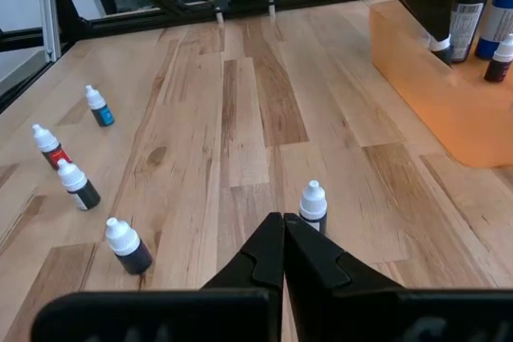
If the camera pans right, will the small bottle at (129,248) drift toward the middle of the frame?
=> no
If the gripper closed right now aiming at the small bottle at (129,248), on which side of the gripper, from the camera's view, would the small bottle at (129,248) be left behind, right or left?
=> left
